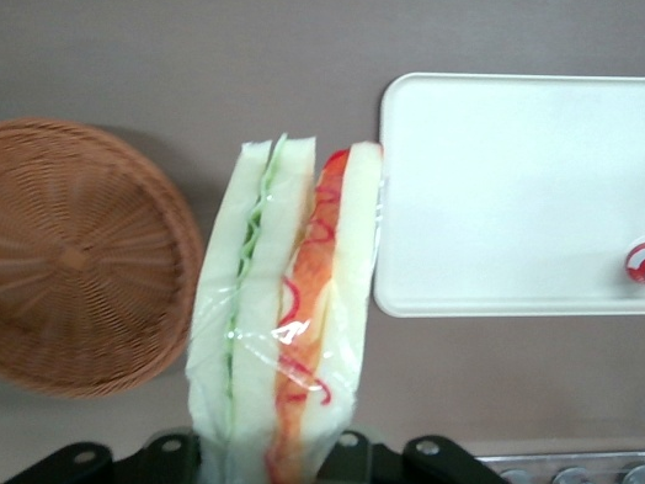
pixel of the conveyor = not visible
tray pixel = (539, 190)
viewer distance to the empty basket located at (53, 258) = 53cm
point (271, 44) depth from viewpoint = 48cm
far object the sandwich vs point (548, 121) = point (548, 121)
point (60, 445) distance from viewpoint = 60cm
